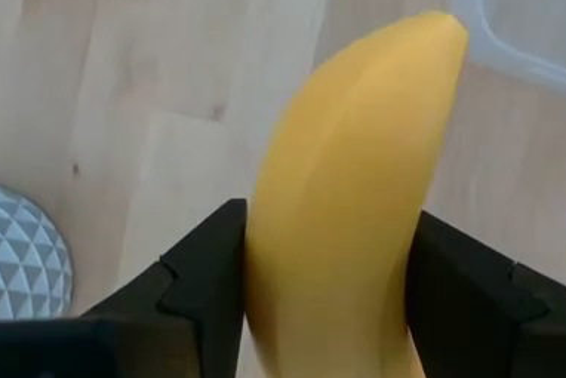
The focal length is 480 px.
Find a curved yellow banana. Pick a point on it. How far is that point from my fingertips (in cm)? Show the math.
Where the fingertips would meet: pixel (328, 227), depth ≈ 11.0 cm
Curved yellow banana: pixel (347, 168), depth ≈ 7.3 cm
Ahead = object depth - fingertip depth = 7.3 - 11.0 = -3.7 cm
Right of the fingertips ≈ 0.0 cm
Down from the fingertips ≈ -1.5 cm
Straight-line distance = √(ahead² + right² + down²) = √((-3.7)² + 0.0² + (-1.5)²) = 4.0 cm
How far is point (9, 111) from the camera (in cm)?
29.8
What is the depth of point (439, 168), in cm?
29.4
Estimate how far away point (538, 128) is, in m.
0.290
